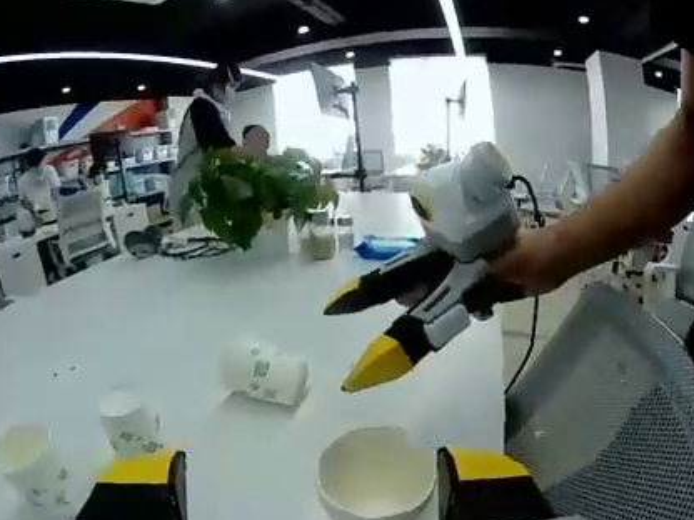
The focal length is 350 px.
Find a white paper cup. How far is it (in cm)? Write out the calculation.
Location: (257, 370)
Edge pixels: (220, 358), (306, 386)
Size in the image = sqrt((306 - 220)**2 + (386 - 358)**2) = 90 px
True size ~ 10.2 cm
Distance from the camera = focal length * true size / size in the image = 350 * 10.2 / 90 = 39.7 cm
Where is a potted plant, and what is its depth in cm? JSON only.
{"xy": [242, 192], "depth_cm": 77.1}
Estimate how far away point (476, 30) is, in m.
3.42
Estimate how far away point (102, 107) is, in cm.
486.8
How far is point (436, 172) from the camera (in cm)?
24.0
